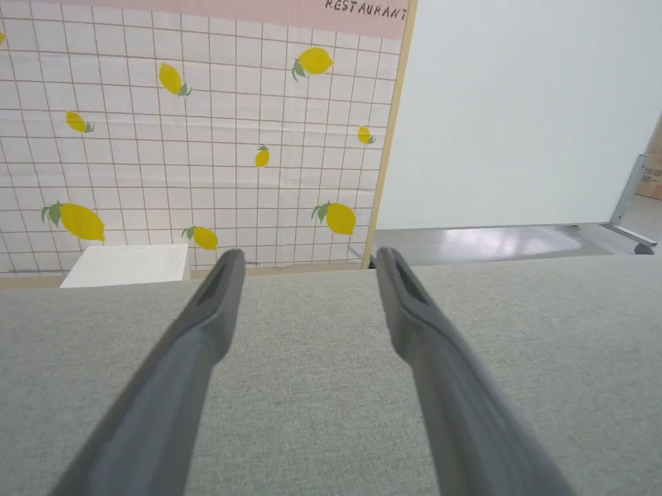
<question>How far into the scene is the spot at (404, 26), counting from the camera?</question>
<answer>The depth is 70 cm.</answer>
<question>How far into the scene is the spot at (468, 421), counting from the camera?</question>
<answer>The depth is 7 cm.</answer>
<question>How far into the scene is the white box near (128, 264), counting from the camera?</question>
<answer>The depth is 68 cm.</answer>
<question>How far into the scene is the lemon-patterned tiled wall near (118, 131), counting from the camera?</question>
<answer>The depth is 62 cm.</answer>
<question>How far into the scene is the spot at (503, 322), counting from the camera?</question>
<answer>The depth is 30 cm.</answer>
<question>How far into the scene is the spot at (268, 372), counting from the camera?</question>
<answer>The depth is 22 cm.</answer>
